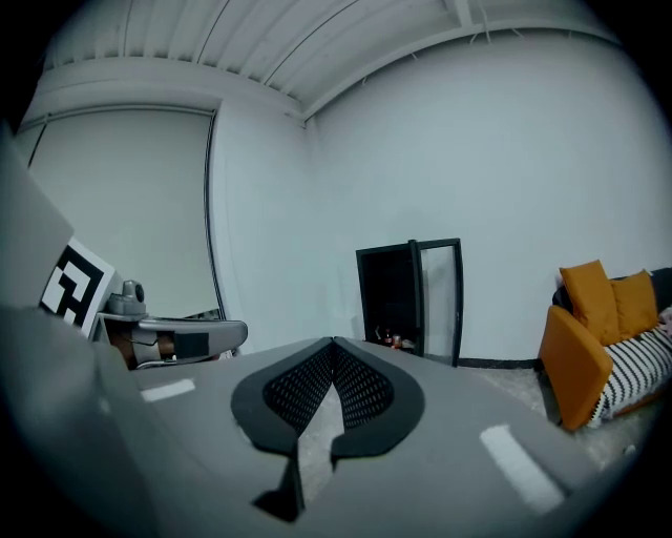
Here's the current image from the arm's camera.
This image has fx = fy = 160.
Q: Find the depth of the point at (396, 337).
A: 1.071 meters
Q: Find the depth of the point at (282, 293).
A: 1.241 meters
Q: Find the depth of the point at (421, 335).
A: 0.763 meters
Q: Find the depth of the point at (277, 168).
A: 1.286 meters
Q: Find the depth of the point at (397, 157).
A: 1.058 meters
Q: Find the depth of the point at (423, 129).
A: 0.879 meters
